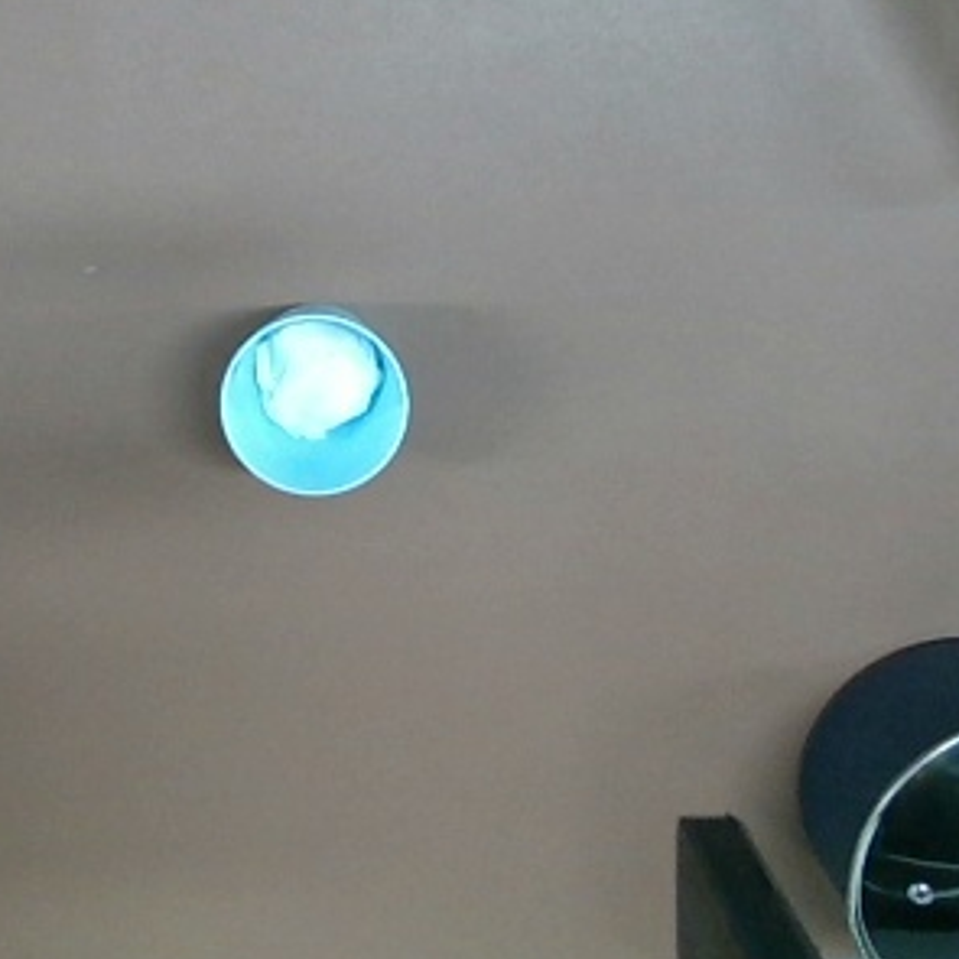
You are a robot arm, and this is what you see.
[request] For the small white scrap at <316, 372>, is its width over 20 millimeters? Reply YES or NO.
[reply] YES
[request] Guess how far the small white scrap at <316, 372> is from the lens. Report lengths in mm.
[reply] 589 millimeters
